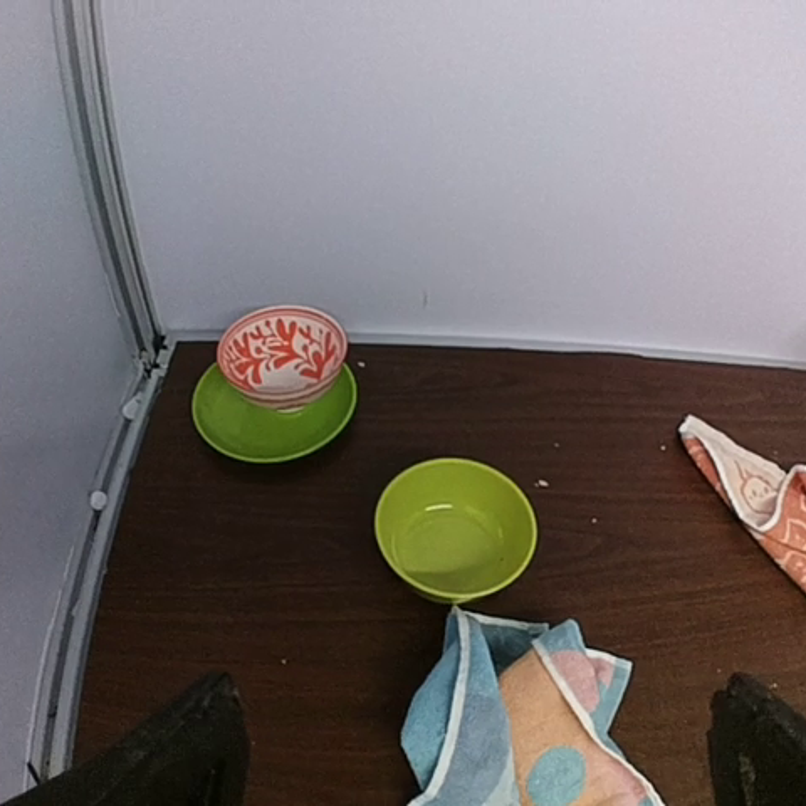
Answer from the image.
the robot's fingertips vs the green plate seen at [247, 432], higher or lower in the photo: Lower.
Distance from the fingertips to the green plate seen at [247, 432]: 431mm.
